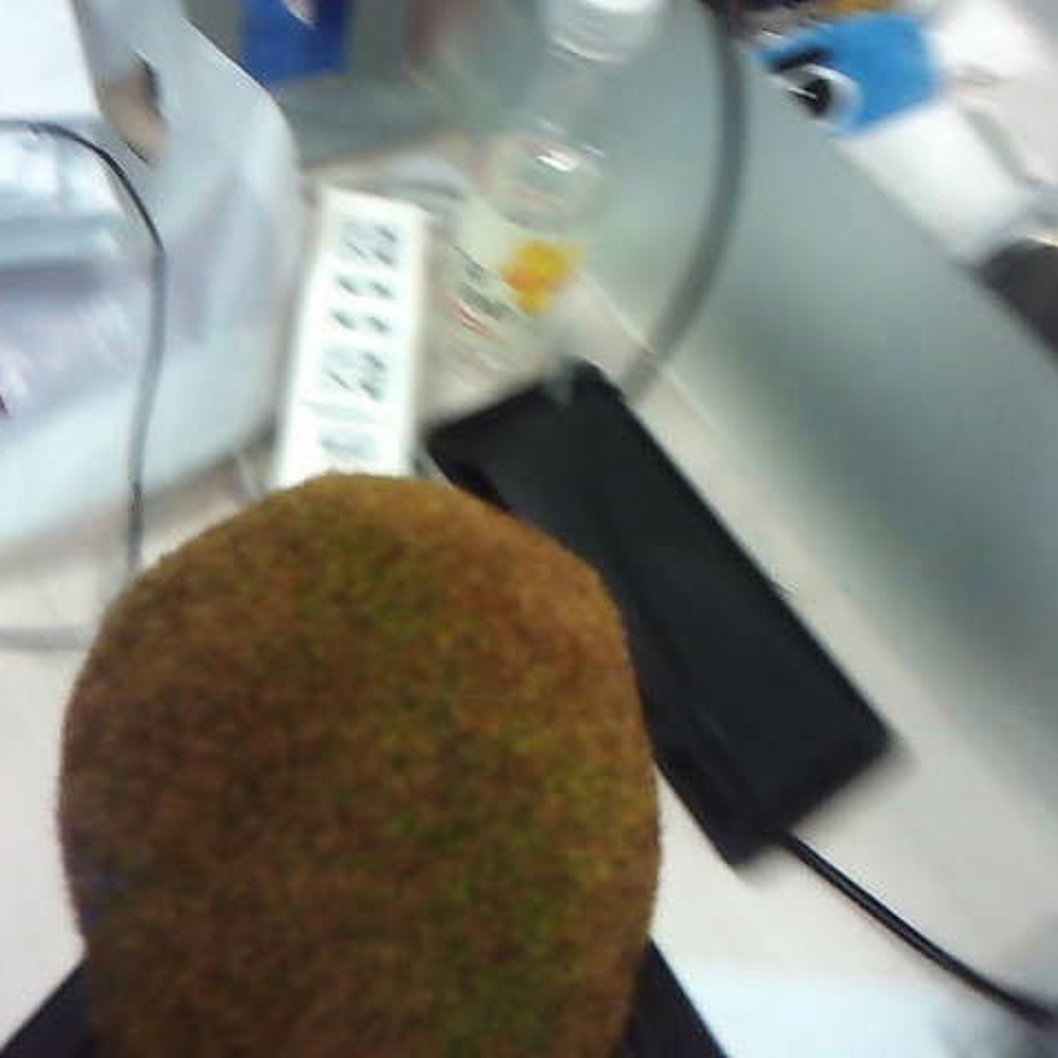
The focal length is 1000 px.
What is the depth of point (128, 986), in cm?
7.4
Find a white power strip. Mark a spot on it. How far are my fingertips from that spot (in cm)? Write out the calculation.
Where the fingertips would meet: pixel (381, 916), depth: about 9.6 cm
White power strip: pixel (347, 413), depth: about 44.6 cm
Ahead = object depth - fingertip depth = 44.6 - 9.6 = 35.0 cm
Right of the fingertips: about -4.8 cm
Down from the fingertips: about -8.7 cm
Straight-line distance = sqrt(ahead^2 + right^2 + down^2) = sqrt(35.0^2 + (-4.8)^2 + (-8.7)^2) = 36.4 cm
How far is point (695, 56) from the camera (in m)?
0.455
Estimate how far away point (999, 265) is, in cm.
45.4
